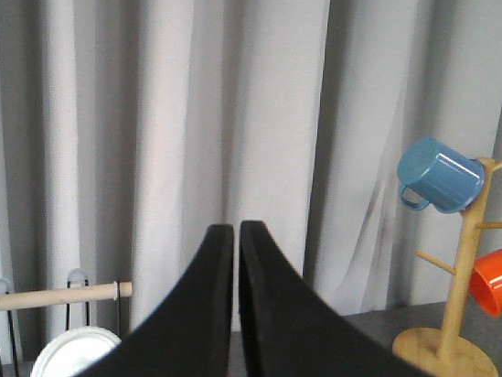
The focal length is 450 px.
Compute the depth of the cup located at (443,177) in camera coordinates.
roughly 0.51 m
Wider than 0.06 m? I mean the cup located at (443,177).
yes
